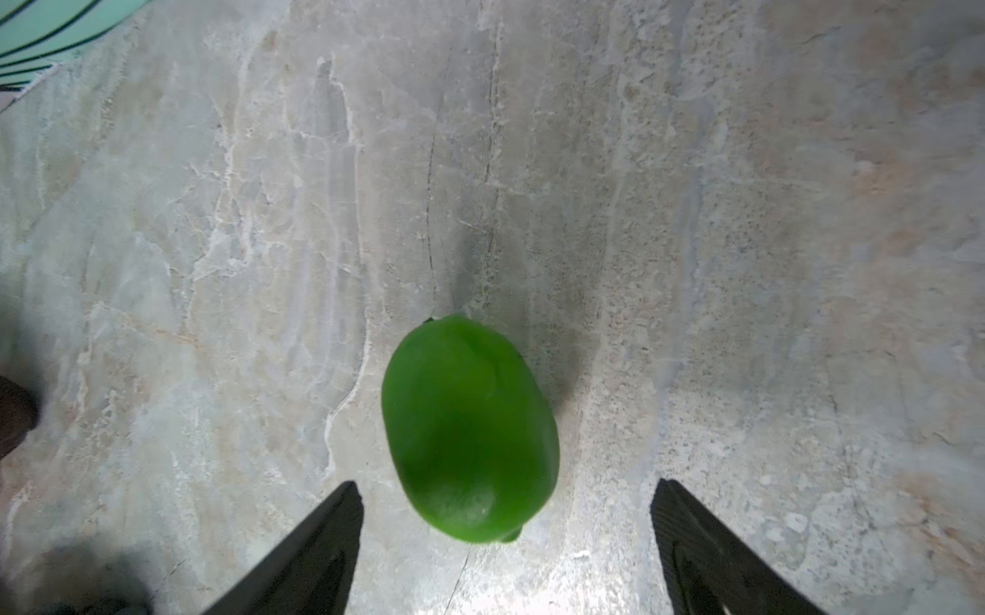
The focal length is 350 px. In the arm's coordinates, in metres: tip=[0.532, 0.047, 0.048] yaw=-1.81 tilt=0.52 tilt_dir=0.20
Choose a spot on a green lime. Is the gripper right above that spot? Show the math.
Green lime: at (467, 411)
Spot straight below the gripper: (502, 500)
Gap right in the picture ≈ -0.008 m
Gap up in the picture ≈ 0.024 m
Picture right, in the arm's axes = (cos(yaw), sin(yaw)) = (cos(-1.81), sin(-1.81)) = (-0.237, -0.972)
Picture up, in the arm's axes = (-sin(yaw), cos(yaw)) = (0.972, -0.237)
Move = gap right × picture right + gap up × picture up = -0.008 × (-0.237, -0.972) + 0.024 × (0.972, -0.237) = (0.025, 0.002) m
Goal = tip + move = (0.532, 0.047) + (0.025, 0.002) = (0.557, 0.049) m
Distance to move = √(0.025² + 0.002²) = 0.025 m
Lined up (within 0.02 m)? 0.025 ≥ 0.02, so no
